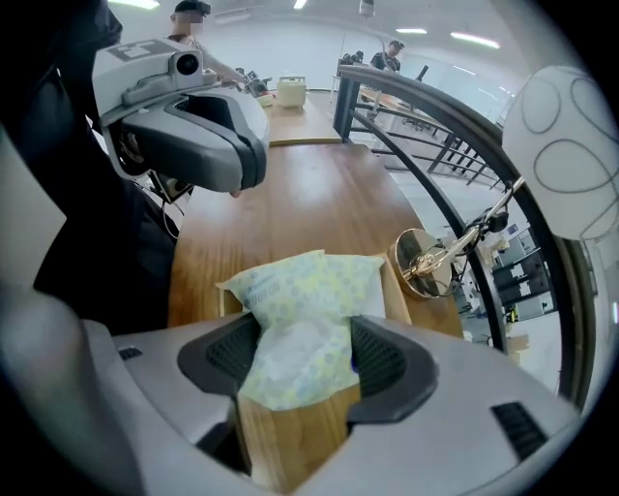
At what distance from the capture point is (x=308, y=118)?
23.13 inches

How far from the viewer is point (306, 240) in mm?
301

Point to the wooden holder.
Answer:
(289,437)

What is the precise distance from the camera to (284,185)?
0.374m

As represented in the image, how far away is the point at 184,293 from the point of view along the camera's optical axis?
0.234 m

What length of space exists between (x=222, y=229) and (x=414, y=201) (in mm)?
1978

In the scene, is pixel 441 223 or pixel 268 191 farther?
pixel 441 223

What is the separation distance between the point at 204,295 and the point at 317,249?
9.47 inches

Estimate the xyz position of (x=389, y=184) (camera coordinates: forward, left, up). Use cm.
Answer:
(40.3, -25.9, 18.9)

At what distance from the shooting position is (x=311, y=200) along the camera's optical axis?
1.161 ft

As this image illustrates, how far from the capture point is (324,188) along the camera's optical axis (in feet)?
1.229

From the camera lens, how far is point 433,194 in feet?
1.118

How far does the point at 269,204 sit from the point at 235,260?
15.3 centimetres

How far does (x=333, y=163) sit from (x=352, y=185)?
11.4 cm

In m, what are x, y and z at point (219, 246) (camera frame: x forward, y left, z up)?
(0.284, 0.186, -0.004)

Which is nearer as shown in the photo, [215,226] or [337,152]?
[215,226]

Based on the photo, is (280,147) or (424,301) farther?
(280,147)

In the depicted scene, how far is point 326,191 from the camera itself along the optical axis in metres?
0.370
